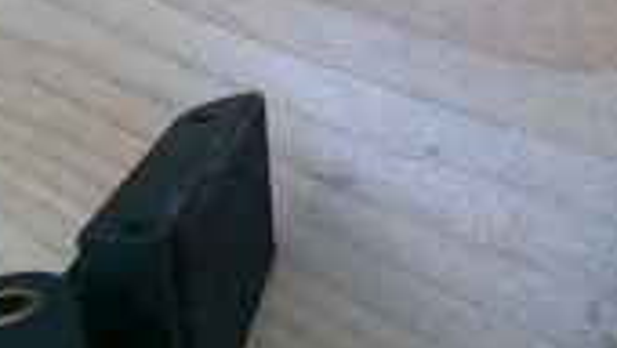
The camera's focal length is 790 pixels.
### How far off is the point at (x=81, y=150) from whoever took this picture? Roughly is fine.
About 5 in.

### Which of the point at (x=459, y=306) and the point at (x=96, y=280) is the camera farther from?
The point at (x=459, y=306).

### How far is the point at (x=459, y=306) from the point at (x=462, y=128)? Roughly is fine.
About 1 in.

### Give me the direct distance from the point at (x=234, y=201) to the point at (x=560, y=193). Roughly is fine.
About 2 in.

